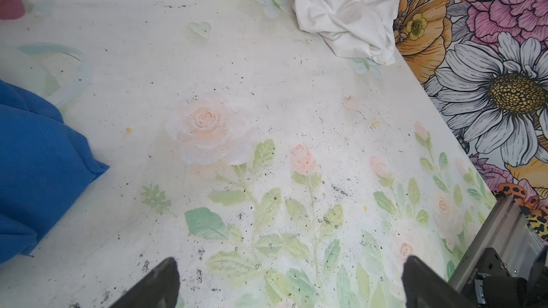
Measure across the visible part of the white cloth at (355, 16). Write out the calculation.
True size ≈ 22.8 cm
Opposite edges: (294, 5), (392, 23)
Size in pixels = sqrt((392 - 294)^2 + (23 - 5)^2) = 100 px
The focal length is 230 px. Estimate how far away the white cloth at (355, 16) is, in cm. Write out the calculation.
Depth = focal length * true size / size in pixels = 230 * 22.8 / 100 = 52.4 cm
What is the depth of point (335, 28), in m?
0.49
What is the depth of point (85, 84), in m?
0.27
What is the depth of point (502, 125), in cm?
56.8
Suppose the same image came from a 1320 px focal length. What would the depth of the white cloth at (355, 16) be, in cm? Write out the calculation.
Depth = focal length * true size / size in pixels = 1320 * 22.8 / 100 = 301.0 cm
